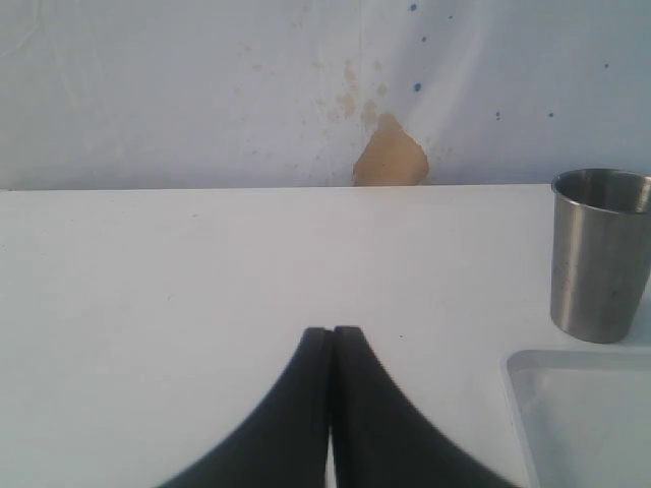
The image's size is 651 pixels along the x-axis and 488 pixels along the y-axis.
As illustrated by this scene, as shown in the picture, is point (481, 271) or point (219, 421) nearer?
point (219, 421)

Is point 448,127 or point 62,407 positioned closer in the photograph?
point 62,407

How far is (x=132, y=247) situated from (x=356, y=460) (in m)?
0.57

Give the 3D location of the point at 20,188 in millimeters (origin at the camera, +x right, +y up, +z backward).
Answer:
(-480, 52, -801)

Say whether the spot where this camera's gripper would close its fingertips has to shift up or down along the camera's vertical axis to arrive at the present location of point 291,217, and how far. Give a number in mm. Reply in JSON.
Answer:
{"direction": "up", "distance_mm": 38}

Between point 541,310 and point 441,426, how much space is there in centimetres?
17.3

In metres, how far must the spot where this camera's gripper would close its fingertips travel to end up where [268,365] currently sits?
0.30

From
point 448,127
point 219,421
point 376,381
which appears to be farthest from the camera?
point 448,127

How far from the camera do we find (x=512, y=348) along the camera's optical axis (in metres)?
0.41

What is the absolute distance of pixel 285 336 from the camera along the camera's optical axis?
1.428ft

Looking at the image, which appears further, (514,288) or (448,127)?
(448,127)

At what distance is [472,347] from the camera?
16.26 inches

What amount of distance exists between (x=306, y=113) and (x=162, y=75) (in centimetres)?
20.9

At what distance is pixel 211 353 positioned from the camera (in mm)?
418

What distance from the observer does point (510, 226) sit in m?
0.61

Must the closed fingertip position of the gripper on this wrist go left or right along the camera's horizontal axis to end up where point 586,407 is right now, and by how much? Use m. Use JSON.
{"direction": "right", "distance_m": 0.180}

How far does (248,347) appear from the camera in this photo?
0.42 m

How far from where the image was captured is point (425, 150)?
0.73 metres

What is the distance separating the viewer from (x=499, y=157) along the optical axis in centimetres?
73.2

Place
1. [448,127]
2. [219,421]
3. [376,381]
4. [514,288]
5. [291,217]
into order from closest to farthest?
[376,381], [219,421], [514,288], [291,217], [448,127]

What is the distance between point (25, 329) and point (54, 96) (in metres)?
0.41

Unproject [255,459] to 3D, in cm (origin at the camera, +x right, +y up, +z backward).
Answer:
(-0.9, -3.1, -6.5)

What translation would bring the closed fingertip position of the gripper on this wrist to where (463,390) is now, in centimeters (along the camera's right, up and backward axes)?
(10.1, -9.3, -25.1)

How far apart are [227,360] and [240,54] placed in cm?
44.6

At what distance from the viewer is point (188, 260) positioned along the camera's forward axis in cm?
56.2

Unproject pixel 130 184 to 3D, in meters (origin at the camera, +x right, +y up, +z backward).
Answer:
(-0.302, 0.058, -0.787)

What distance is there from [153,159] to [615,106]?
0.66 meters
